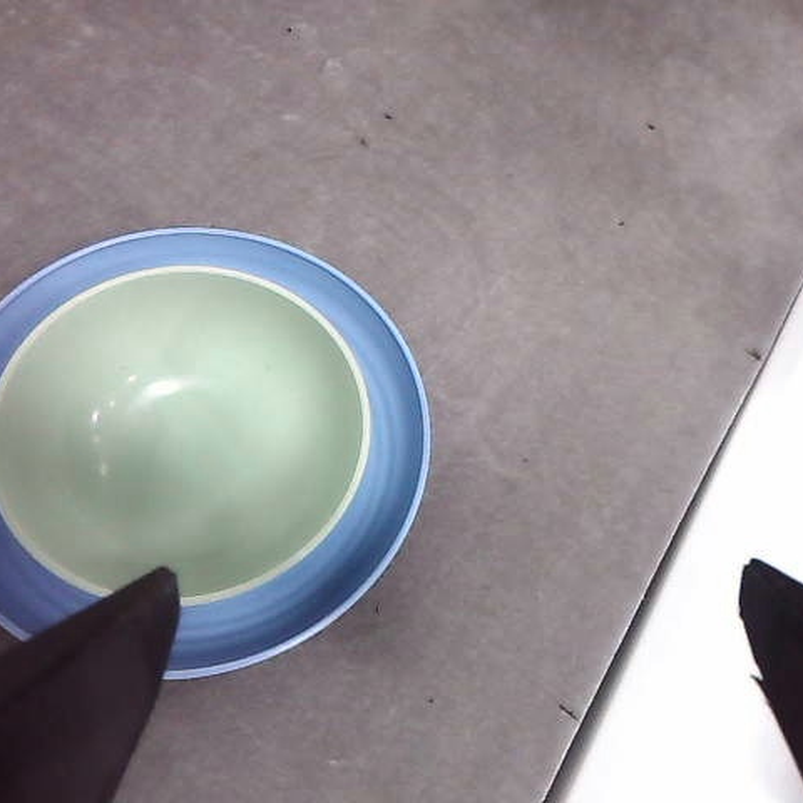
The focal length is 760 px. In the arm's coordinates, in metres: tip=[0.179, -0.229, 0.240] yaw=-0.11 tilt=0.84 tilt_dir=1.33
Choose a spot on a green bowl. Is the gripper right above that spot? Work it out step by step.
Green bowl: at (179, 414)
Where the gripper would land: (391, 713)
Gap right in the image: about -0.102 m
Gap up in the image: about 0.125 m
Image right, in the arm's axes = (cos(yaw), sin(yaw)) = (cos(-0.11), sin(-0.11)) = (0.994, -0.110)
Image up, in the arm's axes = (-sin(yaw), cos(yaw)) = (0.110, 0.994)
Move = gap right * image right + gap up * image up = -0.102 * (0.994, -0.110) + 0.125 * (0.110, 0.994) = (-0.088, 0.135) m
Target = tip + move = (0.179, -0.229) + (-0.088, 0.135) = (0.091, -0.094) m
Length of the move = sqrt((-0.088)^2 + 0.135^2) = 0.161 m
Lined up (within 0.02 m)? 0.161 >= 0.02, so no
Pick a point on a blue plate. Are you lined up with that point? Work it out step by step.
Blue plate: at (228, 634)
Where the gripper would land: (391, 713)
Gap right in the image: about -0.067 m
Gap up in the image: about 0.027 m
Image right, in the arm's axes = (cos(yaw), sin(yaw)) = (cos(-0.11), sin(-0.11)) = (0.994, -0.110)
Image up, in the arm's axes = (-sin(yaw), cos(yaw)) = (0.110, 0.994)
Move = gap right * image right + gap up * image up = -0.067 * (0.994, -0.110) + 0.027 * (0.110, 0.994) = (-0.064, 0.034) m
Target = tip + move = (0.179, -0.229) + (-0.064, 0.034) = (0.115, -0.195) m
Length of the move = sqrt((-0.064)^2 + 0.034^2) = 0.072 m
Lined up (within 0.02 m)? 0.072 >= 0.02, so no
